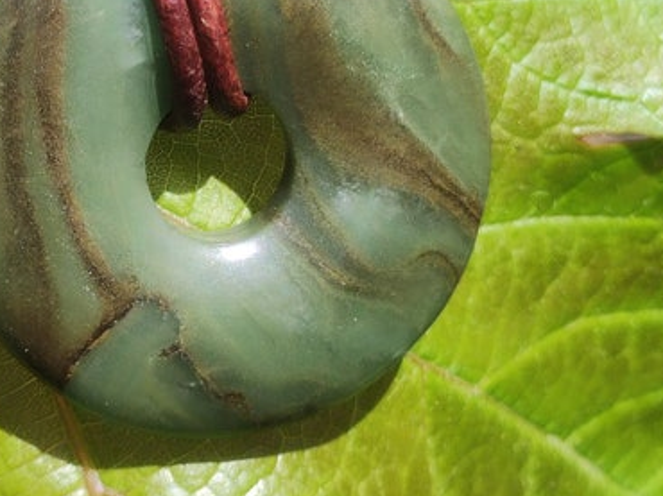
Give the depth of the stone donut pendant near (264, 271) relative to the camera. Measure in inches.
5.6
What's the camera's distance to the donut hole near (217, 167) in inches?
6.2
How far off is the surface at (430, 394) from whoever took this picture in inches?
6.4
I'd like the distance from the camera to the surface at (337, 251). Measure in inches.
5.7
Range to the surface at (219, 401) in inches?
5.6
